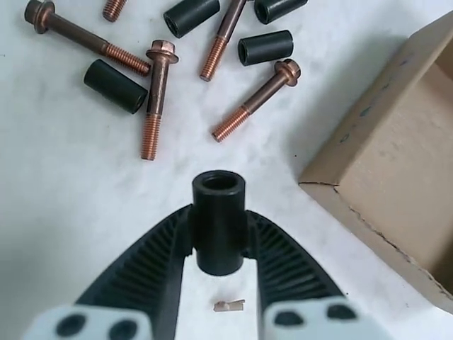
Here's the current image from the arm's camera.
Measure the black sleeve for me, longest side. Tell me briefly. 4.3cm, roughly.
What distance is the cardboard box from the camera at? Tell me briefly. Its depth is about 24.4cm.
I'd like the distance from the camera to the black sleeve. Tell me briefly. Estimated at 11.8cm.
Jaw opening for the black sleeve? Tell me briefly. Roughly 2.3cm.
